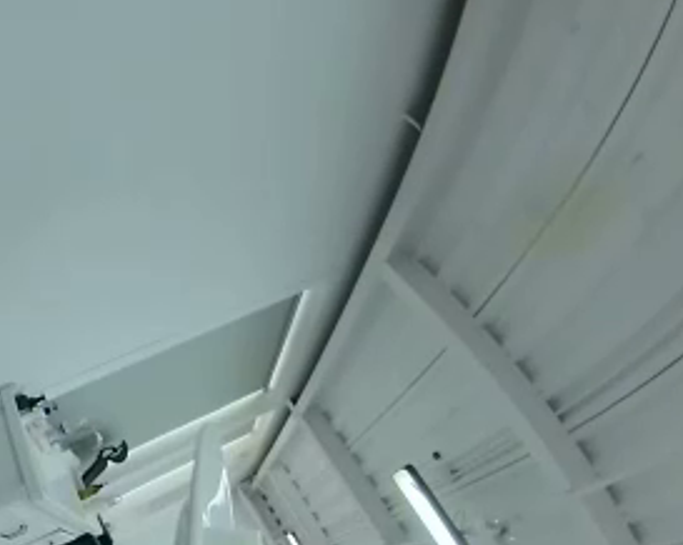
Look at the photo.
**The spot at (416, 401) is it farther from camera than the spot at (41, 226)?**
Yes.

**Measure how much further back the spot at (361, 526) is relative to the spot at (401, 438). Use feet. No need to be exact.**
2 feet.

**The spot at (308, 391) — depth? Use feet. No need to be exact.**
10 feet.

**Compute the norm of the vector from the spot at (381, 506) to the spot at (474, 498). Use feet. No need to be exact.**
3 feet.

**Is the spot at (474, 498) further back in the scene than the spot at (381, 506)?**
No.

